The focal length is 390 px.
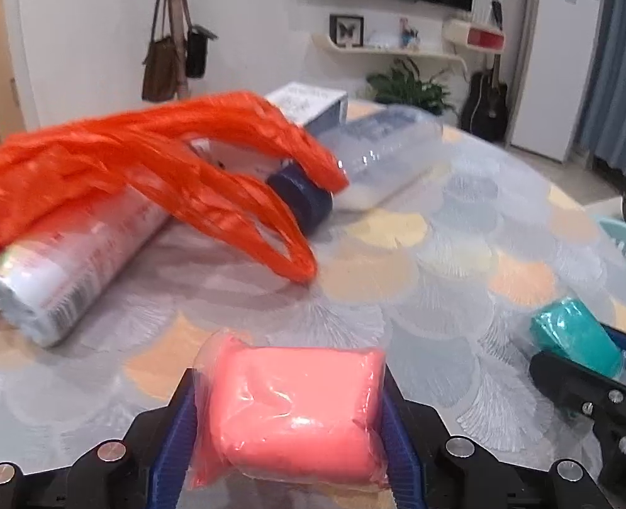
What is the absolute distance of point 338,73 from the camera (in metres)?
1.833

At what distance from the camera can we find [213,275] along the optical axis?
20.2 cm

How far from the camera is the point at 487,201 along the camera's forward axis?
0.919 ft

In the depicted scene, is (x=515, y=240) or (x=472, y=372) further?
(x=515, y=240)

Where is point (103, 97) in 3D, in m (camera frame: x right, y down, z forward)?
(-0.882, -0.691, 1.388)

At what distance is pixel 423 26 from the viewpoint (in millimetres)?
1862

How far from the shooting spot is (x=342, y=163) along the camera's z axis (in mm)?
223

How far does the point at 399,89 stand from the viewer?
1850 millimetres

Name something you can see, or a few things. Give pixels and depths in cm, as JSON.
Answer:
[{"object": "carton", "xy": [306, 105], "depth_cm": 28.3}, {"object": "silver can", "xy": [79, 265], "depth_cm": 15.3}, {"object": "teal block", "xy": [577, 335], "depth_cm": 14.4}, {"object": "orange plastic bag", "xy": [137, 172], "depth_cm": 15.0}, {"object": "blue cap", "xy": [306, 199], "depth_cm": 20.8}, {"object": "round table", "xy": [413, 253], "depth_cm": 22.6}]

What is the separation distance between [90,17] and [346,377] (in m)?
1.706

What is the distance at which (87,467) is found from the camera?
0.197ft

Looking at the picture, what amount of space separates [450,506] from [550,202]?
306 mm

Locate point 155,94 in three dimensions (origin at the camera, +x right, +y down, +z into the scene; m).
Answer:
(-0.560, -0.593, 1.239)

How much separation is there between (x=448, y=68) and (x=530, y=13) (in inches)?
31.65

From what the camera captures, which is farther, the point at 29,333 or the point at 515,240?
the point at 515,240

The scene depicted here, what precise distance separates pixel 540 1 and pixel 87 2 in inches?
97.20

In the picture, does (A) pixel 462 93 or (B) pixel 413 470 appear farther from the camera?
(A) pixel 462 93

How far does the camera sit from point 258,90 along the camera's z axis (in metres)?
1.708
